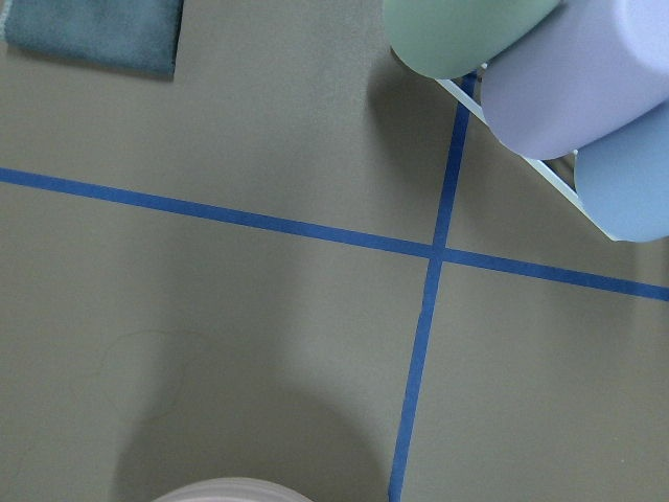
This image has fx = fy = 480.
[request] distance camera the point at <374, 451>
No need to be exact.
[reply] about 36 cm
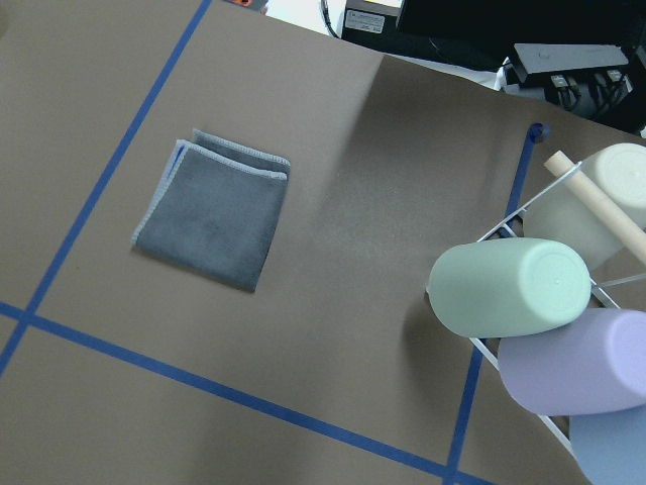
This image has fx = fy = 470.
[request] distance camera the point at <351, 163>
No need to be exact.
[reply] about 49 cm
